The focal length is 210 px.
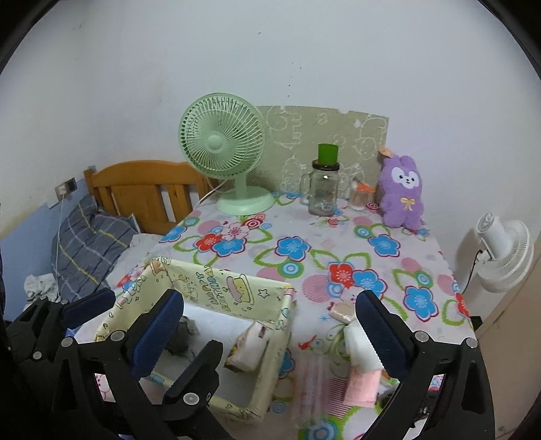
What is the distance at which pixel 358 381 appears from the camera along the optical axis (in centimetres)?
17.6

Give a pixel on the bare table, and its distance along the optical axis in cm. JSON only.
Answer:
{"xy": [304, 237], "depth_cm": 47.4}

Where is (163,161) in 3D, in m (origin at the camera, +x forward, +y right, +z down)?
(0.728, -0.425, -0.283)

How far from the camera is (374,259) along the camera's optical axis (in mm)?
400

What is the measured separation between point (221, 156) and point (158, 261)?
0.280m

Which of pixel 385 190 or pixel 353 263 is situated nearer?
pixel 353 263

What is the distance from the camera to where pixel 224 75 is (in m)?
0.522

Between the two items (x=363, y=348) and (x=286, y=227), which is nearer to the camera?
(x=363, y=348)

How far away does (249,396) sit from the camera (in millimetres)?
192

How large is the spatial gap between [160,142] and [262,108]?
17.59 inches

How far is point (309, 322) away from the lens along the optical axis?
0.956ft

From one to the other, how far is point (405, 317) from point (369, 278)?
10.8cm

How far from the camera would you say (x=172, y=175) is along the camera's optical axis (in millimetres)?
736

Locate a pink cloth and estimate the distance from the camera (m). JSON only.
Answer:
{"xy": [363, 386], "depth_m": 0.164}

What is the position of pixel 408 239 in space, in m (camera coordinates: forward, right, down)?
(0.449, 0.359, 0.020)

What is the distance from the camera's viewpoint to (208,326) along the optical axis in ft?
0.910

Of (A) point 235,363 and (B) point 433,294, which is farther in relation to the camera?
(B) point 433,294

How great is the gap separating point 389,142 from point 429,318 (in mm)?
499

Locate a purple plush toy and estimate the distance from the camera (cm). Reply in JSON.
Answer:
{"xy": [401, 190], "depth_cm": 47.1}

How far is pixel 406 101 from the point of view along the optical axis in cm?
42.4
